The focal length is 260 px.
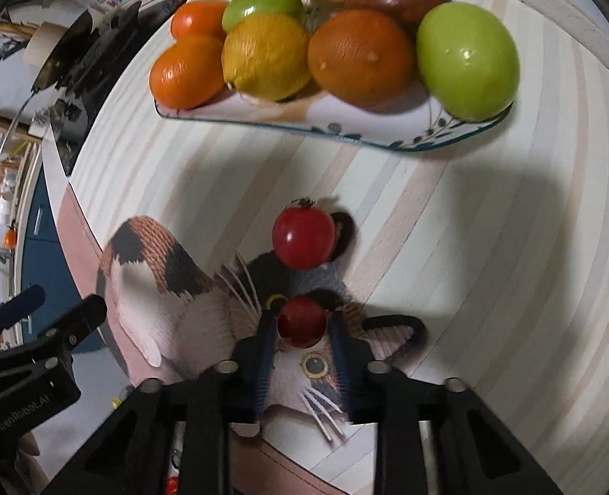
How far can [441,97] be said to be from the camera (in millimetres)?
86

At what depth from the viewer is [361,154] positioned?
135 mm

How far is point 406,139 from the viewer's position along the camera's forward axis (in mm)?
104

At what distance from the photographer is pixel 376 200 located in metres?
0.13

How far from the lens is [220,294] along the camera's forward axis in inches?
6.11

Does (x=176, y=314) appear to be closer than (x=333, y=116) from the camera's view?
No

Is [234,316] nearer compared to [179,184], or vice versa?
[234,316]

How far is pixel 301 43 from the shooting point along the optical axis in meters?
0.10

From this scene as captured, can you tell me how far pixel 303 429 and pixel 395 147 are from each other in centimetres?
16.1

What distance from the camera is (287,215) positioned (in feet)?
0.39

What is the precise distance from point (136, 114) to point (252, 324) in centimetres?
26.5

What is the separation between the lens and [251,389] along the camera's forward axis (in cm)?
7.1

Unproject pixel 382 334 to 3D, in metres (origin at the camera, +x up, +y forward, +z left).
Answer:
(-0.044, 0.123, -0.040)

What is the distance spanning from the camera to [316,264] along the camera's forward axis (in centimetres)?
12.3

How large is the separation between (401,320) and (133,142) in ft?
0.94

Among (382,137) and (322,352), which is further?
(322,352)

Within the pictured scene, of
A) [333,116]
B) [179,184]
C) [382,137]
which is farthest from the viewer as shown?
[179,184]

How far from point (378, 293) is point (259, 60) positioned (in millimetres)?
133

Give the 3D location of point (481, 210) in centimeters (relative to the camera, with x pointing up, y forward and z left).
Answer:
(2.0, 11.1, -9.3)

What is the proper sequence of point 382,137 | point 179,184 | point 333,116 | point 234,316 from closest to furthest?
point 382,137
point 333,116
point 234,316
point 179,184

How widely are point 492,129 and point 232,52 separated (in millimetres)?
153

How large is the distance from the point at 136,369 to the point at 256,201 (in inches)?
7.48

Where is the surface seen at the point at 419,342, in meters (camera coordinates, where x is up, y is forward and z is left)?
(-0.048, 0.116, -0.059)
